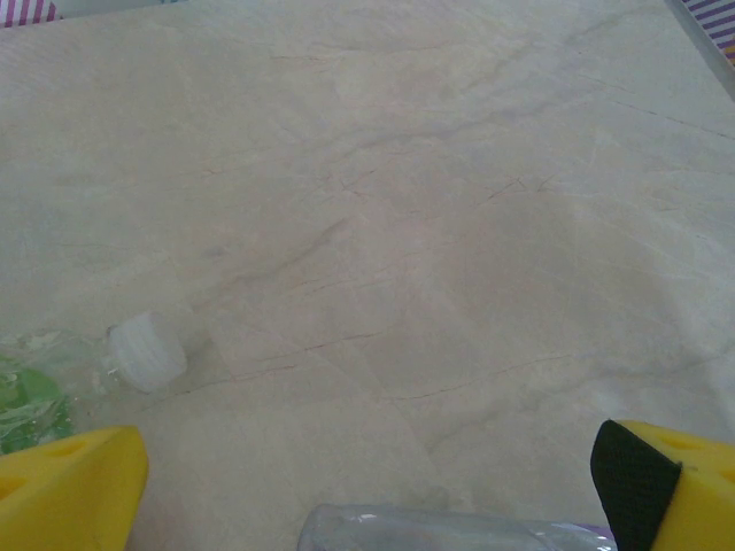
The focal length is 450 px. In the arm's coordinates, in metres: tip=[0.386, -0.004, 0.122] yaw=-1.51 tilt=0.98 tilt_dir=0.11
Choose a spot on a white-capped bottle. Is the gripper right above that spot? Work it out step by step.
White-capped bottle: pixel (148, 351)
Going straight down, the gripper lands at: (388, 490)
Offset right in the picture ≈ -0.095 m
Offset up in the picture ≈ 0.049 m
Picture right, in the arm's axes = (cos(yaw), sin(yaw)) = (cos(-1.51), sin(-1.51)) = (0.061, -0.998)
Picture up, in the arm's axes = (-sin(yaw), cos(yaw)) = (0.998, 0.061)
Move = offset right × picture right + offset up × picture up = -0.095 × (0.061, -0.998) + 0.049 × (0.998, 0.061) = (0.043, 0.098) m
New position = tip + move = (0.386, -0.004) + (0.043, 0.098) = (0.429, 0.094) m
Length of the move = √(0.043² + 0.098²) = 0.107 m
Lined up (within 0.02 m)? 0.107 ≥ 0.02, so no
